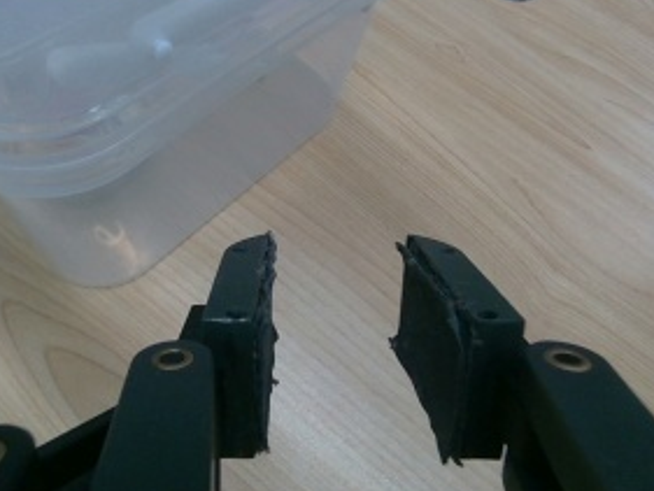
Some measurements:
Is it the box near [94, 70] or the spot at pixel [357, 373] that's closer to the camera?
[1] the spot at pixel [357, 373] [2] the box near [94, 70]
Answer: 2
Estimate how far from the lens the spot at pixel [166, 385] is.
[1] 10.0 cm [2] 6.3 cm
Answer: 2
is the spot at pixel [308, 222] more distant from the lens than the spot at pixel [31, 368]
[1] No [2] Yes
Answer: 2
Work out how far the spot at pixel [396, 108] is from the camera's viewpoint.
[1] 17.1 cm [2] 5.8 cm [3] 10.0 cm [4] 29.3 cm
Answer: 4
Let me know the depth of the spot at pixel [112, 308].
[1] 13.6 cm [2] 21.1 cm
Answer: 2
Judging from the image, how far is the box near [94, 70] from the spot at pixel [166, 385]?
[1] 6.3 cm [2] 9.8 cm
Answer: 2
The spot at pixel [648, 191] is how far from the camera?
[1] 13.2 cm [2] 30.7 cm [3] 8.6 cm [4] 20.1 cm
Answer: 2
